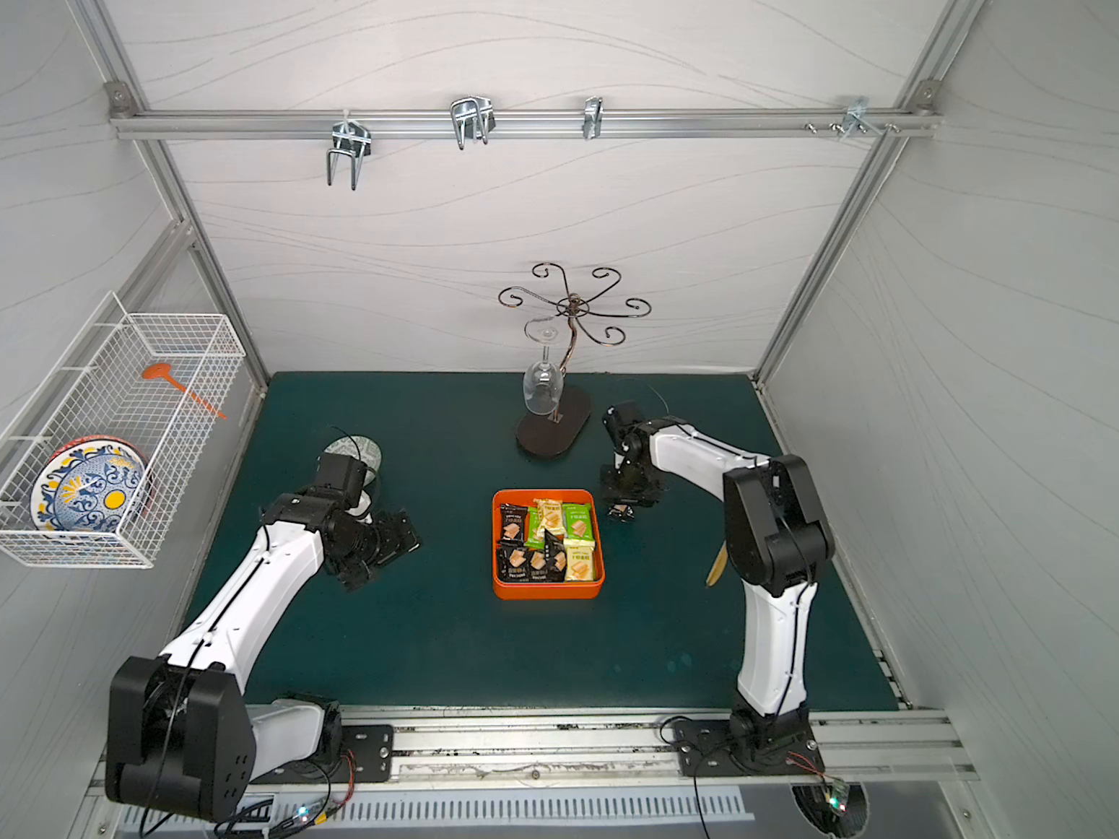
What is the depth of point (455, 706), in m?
0.81
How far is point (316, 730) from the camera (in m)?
0.63
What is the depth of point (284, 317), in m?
1.15
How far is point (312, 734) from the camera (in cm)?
62.5
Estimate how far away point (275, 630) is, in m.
0.51
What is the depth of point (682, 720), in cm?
75.1
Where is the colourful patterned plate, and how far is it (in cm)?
(115, 493), 63.5 cm
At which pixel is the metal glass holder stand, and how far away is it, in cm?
(576, 404), 111.2 cm
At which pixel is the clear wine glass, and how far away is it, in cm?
(541, 387), 94.7 cm
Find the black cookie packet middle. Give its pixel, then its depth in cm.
(554, 544), 92.1 cm
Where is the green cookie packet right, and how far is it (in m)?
(577, 518), 0.967 m
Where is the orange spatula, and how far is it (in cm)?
(160, 371), 79.2 cm
